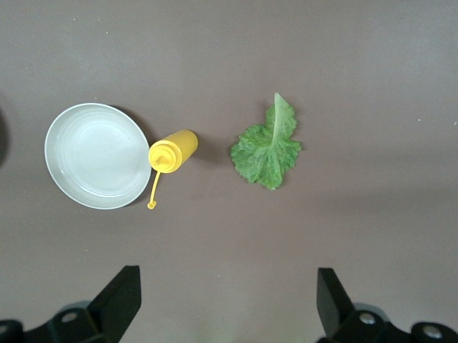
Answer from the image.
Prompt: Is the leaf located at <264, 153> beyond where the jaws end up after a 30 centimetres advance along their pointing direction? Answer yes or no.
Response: Yes

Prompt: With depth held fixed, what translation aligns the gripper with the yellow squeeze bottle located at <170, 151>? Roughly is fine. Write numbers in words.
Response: Ten centimetres to the left, then five centimetres up

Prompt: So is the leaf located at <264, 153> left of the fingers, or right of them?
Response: Right

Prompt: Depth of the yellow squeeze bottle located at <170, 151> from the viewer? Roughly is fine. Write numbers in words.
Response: Forty-one centimetres

